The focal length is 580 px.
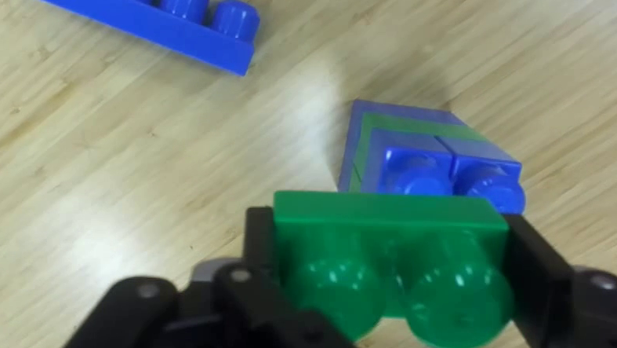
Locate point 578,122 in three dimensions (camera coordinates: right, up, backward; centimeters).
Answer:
(17.6, 3.4, -38.3)

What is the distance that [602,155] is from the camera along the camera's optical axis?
0.391 m

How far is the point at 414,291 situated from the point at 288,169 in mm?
246

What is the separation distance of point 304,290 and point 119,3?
0.795ft

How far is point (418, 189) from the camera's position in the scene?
254mm

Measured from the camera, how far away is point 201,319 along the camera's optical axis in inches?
4.48

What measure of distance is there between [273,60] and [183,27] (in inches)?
2.47

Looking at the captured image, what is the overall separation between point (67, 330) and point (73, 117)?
0.532 ft

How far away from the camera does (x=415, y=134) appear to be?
0.979ft

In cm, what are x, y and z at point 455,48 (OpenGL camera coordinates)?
(9.2, 7.9, -36.5)

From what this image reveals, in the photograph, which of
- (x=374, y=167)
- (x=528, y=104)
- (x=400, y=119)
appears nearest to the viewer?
(x=374, y=167)

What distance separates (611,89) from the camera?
0.377 metres

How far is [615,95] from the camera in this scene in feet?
1.242

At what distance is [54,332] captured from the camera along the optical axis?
1.377 feet

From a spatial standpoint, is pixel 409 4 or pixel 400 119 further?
pixel 409 4

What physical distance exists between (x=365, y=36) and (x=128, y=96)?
0.513 ft

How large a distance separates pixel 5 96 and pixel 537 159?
0.351 metres

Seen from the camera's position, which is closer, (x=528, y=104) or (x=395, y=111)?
(x=395, y=111)

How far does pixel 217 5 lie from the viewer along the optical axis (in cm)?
33.4

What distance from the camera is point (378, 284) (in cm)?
14.5

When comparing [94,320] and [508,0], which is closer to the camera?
[94,320]

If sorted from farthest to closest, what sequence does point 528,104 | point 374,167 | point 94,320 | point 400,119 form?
point 528,104
point 400,119
point 374,167
point 94,320

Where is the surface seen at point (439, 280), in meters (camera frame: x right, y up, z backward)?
(0.032, -0.026, -0.143)
